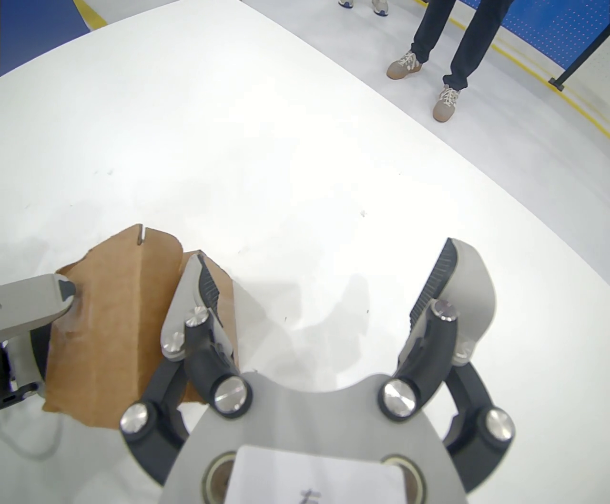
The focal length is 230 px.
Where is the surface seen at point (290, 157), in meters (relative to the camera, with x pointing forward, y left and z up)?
(0.276, 0.022, 0.098)

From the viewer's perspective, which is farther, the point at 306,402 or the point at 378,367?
the point at 378,367

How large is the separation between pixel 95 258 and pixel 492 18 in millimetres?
1707

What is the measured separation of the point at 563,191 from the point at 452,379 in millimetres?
1930

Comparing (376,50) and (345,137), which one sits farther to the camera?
(376,50)

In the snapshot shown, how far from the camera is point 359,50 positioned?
1.581 m

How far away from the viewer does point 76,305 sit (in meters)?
0.101

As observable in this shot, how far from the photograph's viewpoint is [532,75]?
5.915 feet

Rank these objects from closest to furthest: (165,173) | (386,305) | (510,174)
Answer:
(386,305)
(165,173)
(510,174)

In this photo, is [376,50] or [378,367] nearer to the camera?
[378,367]

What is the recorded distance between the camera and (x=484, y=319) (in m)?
0.072

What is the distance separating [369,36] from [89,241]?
221.3cm

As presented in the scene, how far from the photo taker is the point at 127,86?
28.6 centimetres

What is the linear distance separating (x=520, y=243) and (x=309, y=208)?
0.263 metres

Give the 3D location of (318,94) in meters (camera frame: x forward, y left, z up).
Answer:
(0.328, -0.013, 0.209)

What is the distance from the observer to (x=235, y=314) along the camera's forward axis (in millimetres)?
195

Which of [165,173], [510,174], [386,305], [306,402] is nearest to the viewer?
[306,402]

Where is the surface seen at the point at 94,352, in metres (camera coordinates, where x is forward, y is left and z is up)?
(0.090, 0.093, -0.049)

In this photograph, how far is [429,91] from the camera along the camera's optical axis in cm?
148.5

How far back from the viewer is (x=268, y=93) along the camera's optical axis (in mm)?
315

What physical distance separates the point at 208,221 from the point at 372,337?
0.194 meters

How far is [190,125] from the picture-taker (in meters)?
0.274

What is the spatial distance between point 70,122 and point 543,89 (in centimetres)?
288.8
